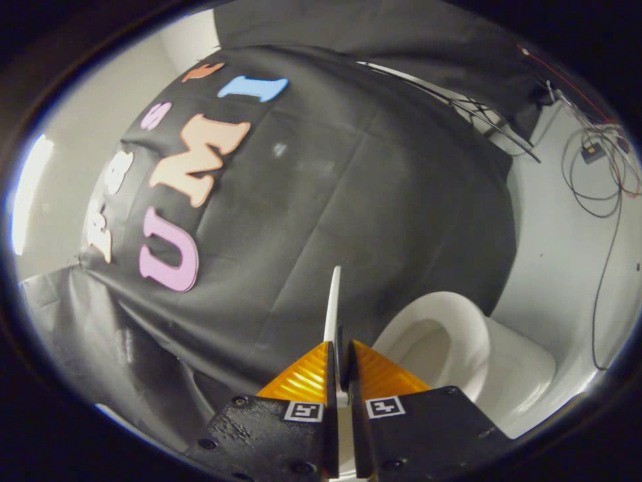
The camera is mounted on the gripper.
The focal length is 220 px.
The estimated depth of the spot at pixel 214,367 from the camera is 20.4 in.
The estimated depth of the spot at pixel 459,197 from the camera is 18.0 in.
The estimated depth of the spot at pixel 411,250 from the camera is 18.6 in.
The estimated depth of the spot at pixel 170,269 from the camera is 23.9 in.
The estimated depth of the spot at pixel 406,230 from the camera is 18.7 in.
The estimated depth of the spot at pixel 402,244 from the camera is 18.8 in.
